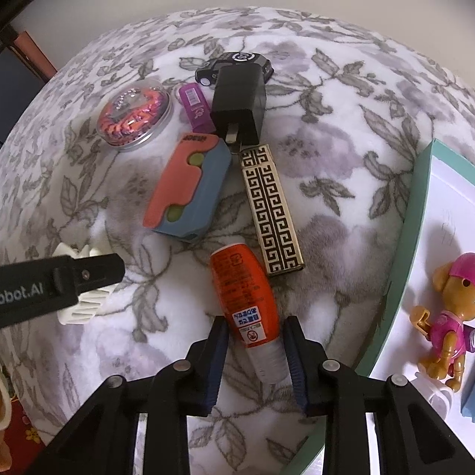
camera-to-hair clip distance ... 11.8cm.
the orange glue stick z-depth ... 11.1cm.
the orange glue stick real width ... 2.5cm.
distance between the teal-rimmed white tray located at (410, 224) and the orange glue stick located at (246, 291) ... 10.2cm.
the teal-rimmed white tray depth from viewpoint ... 11.0cm.
